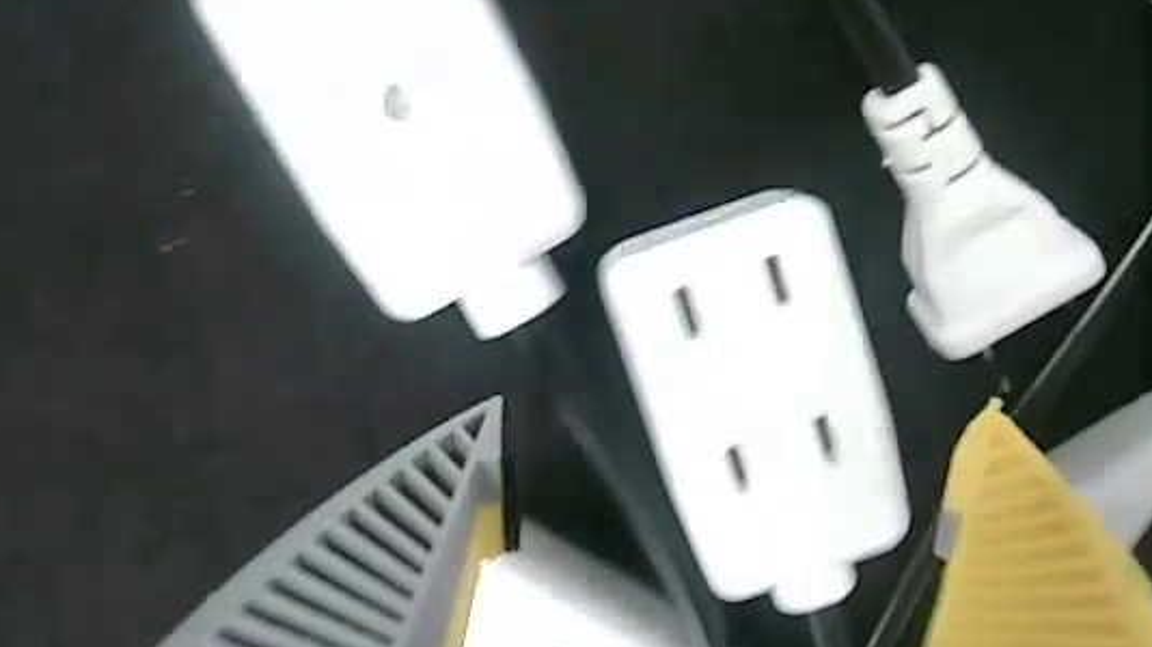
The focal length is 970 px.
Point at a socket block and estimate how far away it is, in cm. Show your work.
Pixel: (760, 397)
Edge pixels: (701, 211), (832, 604)
Span in the image = √((832 - 701)² + (604 - 211)²) = 414 px
Actual span ≈ 5.1 cm
Distance from the camera = focal length × actual span / span in the image = 970 × 5.1 / 414 = 11.9 cm
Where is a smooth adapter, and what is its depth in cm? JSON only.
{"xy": [382, 95], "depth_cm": 10.8}
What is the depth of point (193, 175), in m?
0.122
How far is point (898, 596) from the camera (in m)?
0.140
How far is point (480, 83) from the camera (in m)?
0.108
